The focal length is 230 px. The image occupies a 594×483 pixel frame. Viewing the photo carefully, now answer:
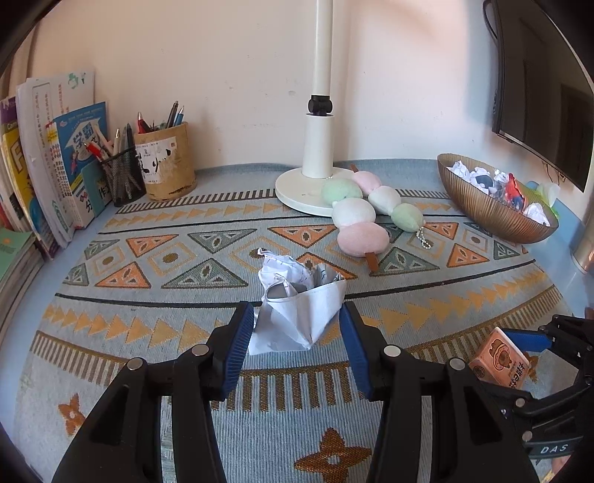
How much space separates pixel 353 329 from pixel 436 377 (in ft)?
0.138

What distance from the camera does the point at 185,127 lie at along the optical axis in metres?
0.294

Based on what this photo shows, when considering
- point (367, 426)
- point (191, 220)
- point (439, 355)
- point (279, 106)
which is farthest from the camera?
point (279, 106)

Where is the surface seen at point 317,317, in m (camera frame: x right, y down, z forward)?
(0.012, 0.035, 0.111)

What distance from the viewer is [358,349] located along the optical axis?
8.2 cm

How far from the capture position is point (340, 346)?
152 millimetres

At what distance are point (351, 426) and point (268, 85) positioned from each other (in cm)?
44.2

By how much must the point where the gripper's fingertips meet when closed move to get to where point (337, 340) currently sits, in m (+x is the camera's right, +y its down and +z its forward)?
(0.031, 0.033, 0.025)

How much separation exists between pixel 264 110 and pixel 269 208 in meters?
0.189

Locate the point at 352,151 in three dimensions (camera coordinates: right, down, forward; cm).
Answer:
(11.1, -18.5, 40.0)

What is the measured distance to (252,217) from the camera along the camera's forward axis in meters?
0.284

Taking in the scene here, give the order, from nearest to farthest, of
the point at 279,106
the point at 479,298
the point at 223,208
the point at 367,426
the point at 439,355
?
the point at 367,426 → the point at 439,355 → the point at 479,298 → the point at 223,208 → the point at 279,106

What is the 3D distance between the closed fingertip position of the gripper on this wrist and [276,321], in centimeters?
2.4

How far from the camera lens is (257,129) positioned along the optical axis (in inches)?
14.22

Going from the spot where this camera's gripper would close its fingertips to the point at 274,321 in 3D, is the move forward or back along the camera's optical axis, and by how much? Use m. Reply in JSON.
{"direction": "back", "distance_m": 0.022}

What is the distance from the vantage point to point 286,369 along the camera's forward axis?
0.454 feet

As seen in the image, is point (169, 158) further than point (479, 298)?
Yes

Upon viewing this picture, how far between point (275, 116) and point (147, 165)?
0.750 feet

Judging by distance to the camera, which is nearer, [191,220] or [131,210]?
[191,220]

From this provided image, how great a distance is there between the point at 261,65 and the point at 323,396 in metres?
0.438

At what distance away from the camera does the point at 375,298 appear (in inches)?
7.31

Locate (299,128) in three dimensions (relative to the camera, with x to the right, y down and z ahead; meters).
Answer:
(0.008, -0.212, 0.366)

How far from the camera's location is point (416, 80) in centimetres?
30.3

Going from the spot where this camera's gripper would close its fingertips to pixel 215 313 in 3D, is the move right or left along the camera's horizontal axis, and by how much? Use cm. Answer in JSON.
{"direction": "left", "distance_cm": 6.4}

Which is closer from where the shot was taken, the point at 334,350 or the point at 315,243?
the point at 334,350

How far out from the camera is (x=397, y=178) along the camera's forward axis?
1.315 ft

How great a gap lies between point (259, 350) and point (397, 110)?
448mm
